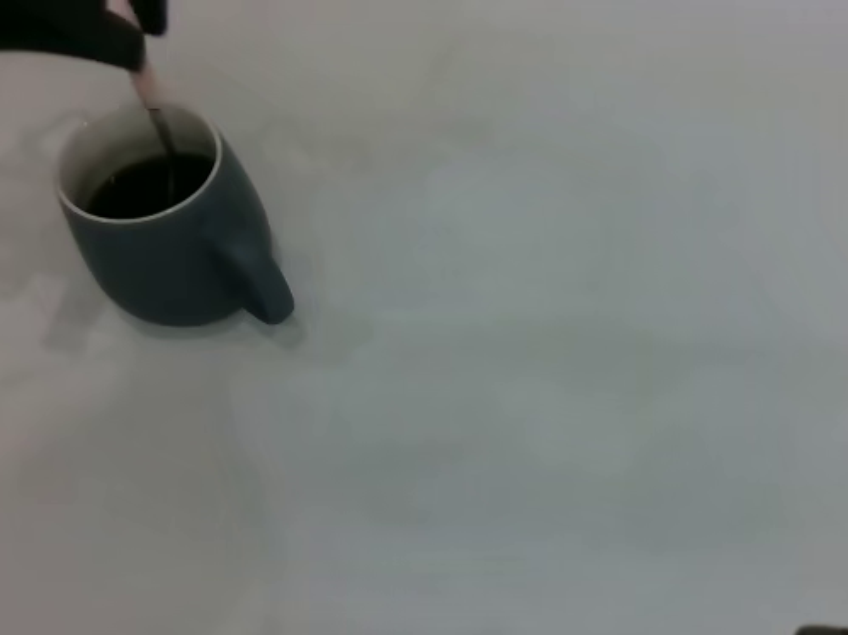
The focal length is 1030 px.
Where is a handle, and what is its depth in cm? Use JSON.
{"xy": [248, 264], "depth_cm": 54.0}
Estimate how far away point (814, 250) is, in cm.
61.5
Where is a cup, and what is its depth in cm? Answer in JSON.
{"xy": [189, 264], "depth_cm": 53.9}
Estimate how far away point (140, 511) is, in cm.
52.5
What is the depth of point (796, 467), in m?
0.542
